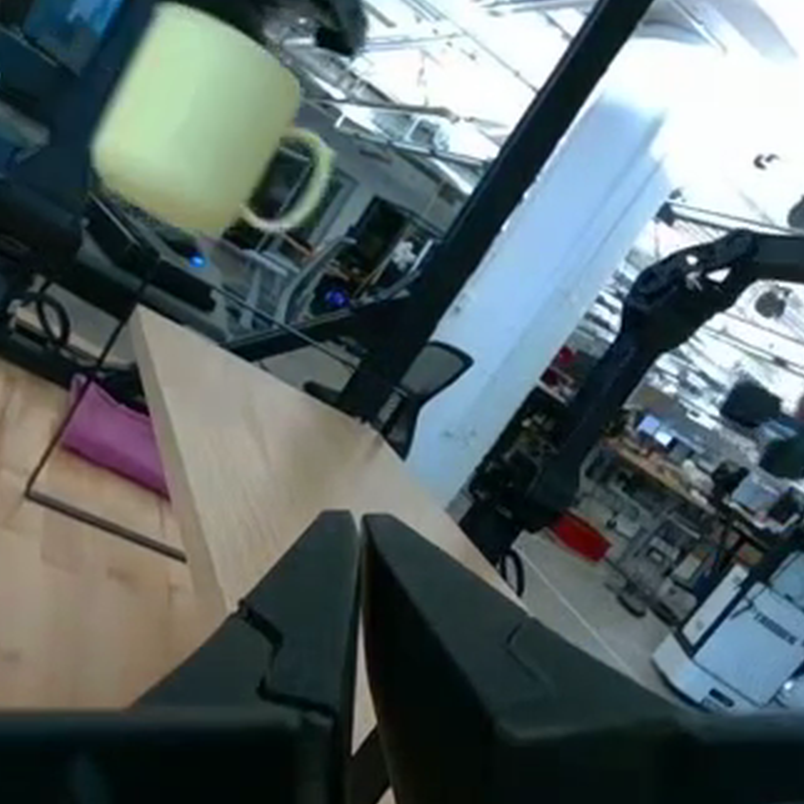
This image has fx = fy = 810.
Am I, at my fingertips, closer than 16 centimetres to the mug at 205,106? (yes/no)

no

